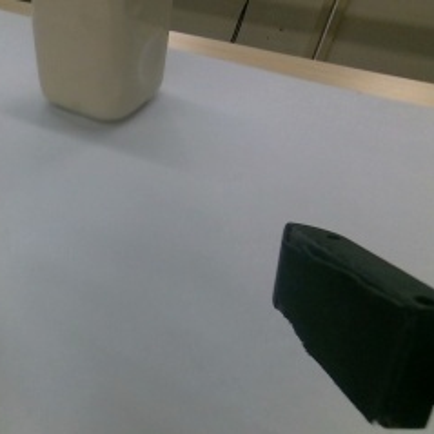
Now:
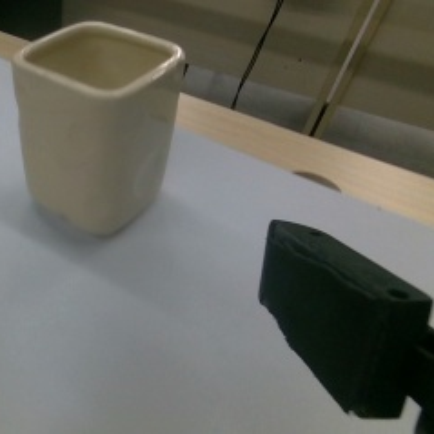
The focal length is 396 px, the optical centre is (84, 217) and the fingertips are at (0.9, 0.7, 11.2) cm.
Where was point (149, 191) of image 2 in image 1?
[152, 81]
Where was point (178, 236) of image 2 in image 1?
[182, 123]
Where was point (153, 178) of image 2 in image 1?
[154, 69]
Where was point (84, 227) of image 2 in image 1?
[94, 115]
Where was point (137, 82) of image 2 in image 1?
out of view
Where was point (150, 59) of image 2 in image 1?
out of view
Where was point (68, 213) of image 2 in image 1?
[80, 101]
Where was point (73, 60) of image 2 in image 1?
out of view
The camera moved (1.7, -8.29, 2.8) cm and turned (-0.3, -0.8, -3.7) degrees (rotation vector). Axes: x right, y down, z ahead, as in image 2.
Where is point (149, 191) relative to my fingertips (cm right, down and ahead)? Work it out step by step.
Same point in image 1: (152, 81)
Lens distortion: small
Without the rotation = (152, 81) rotated by (0.3, 0.8, 3.7) degrees = (167, 83)
Disparity in y = 83 - 191 = -108 px
Pixels from centre = 83 - 217 = -134 px
Depth = (focal length * move down - pixels from centre * move ahead) / disparity = (396 * (-8.29) - (-134) * 2.8) / (-108) = (-3282.84 - (-375.2)) / (-108) = -2907.64 / (-108) = 26.9 cm
Right of the camera = (x - centre x) * depth / focal length = (149 - 84) * 26.9 / 396 = 4.4 cm
Down from the camera = (y - centre y) * depth / focal length = (191 - 217) * 26.9 / 396 = -1.8 cm
From the fingertips = (right, down, depth) - fingertips = (4.4, -1.8, 26.9) - (0.9, 0.7, 11.2) = (3.5, -2.5, 15.7) cm
Is that point where the fingertips would close? no
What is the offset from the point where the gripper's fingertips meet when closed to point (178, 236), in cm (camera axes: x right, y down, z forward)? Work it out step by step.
Same point in image 1: (182, 123)
Lens distortion: small
Without the rotation = (182, 123) rotated by (0.3, 0.8, 3.7) degrees = (194, 127)
Disparity in y = 127 - 236 = -109 px
Pixels from centre = 127 - 217 = -90 px
Depth = (focal length * move down - pixels from centre * move ahead) / disparity = (396 * (-8.29) - (-90) * 2.8) / (-109) = (-3282.84 - (-252)) / (-109) = -3030.84 / (-109) = 27.8 cm
Right of the camera = (x - centre x) * depth / focal length = (178 - 84) * 27.8 / 396 = 6.6 cm
Down from the camera = (y - centre y) * depth / focal length = (236 - 217) * 27.8 / 396 = 1.3 cm
From the fingertips = (right, down, depth) - fingertips = (6.6, 1.3, 27.8) - (0.9, 0.7, 11.2) = (5.7, 0.6, 16.6) cm
Is that point where the fingertips would close? no
